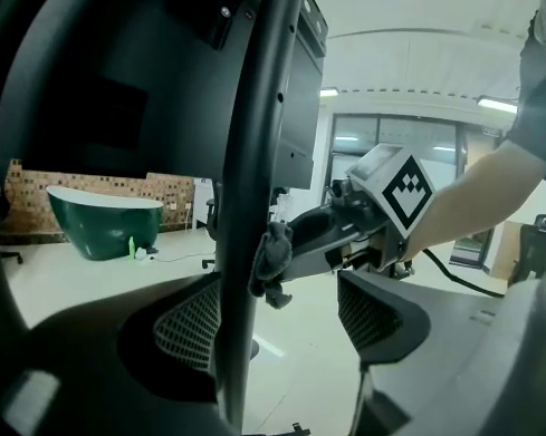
| distance to the surface at x=153, y=235 minus distance to the pole near x=249, y=191 | 5.3 ft |
| the surface at x=306, y=311 range from camera | 4.4 ft |
| the cloth near x=271, y=267 depth estimate | 0.4 ft |
| measured distance the cloth near x=271, y=267 to the pole near x=249, y=191 | 0.2 ft |
| camera-to-surface at x=405, y=228 distance | 0.4 ft |
| nearer of the surface at x=354, y=136 and the surface at x=294, y=160 | the surface at x=294, y=160 |
| less depth (the surface at x=287, y=220 vs the surface at x=128, y=245) | the surface at x=128, y=245 |
